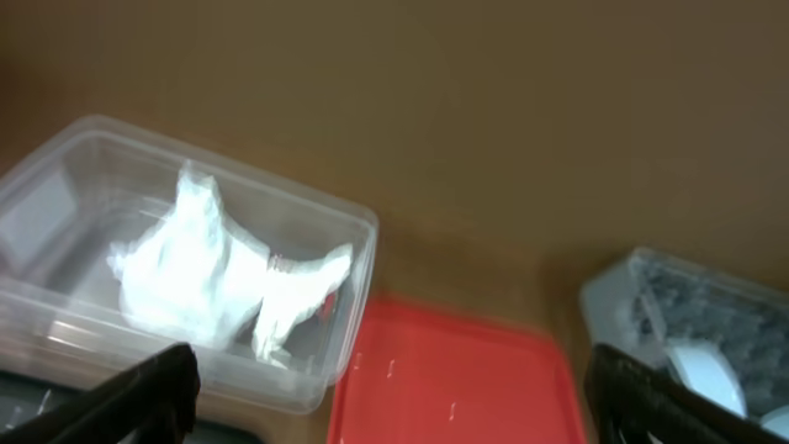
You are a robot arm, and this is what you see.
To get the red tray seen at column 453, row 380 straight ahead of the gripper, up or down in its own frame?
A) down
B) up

A

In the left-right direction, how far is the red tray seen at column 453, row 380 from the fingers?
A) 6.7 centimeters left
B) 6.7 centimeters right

B

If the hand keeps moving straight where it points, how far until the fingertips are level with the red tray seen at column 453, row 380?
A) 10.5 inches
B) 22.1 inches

A

